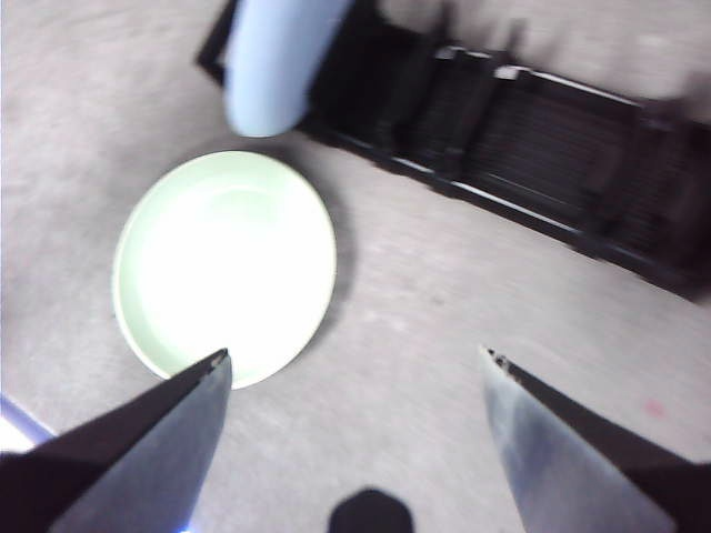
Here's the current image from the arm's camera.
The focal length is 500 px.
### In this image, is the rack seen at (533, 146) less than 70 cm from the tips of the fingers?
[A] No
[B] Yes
[B] Yes

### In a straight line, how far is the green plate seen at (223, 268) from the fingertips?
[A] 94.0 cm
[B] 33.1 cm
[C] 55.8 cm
[B] 33.1 cm

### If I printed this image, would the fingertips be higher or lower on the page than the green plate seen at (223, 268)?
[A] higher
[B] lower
[B] lower

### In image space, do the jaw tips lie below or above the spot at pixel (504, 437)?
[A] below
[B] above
[B] above

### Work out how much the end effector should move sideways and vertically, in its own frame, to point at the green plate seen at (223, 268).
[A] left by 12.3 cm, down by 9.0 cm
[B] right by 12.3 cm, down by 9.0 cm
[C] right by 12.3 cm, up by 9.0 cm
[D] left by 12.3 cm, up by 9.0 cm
[A] left by 12.3 cm, down by 9.0 cm

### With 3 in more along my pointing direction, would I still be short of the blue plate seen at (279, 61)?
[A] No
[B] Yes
[B] Yes

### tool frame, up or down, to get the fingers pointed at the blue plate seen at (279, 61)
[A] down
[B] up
[B] up

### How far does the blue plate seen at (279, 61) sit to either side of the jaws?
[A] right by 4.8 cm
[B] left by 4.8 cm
[B] left by 4.8 cm

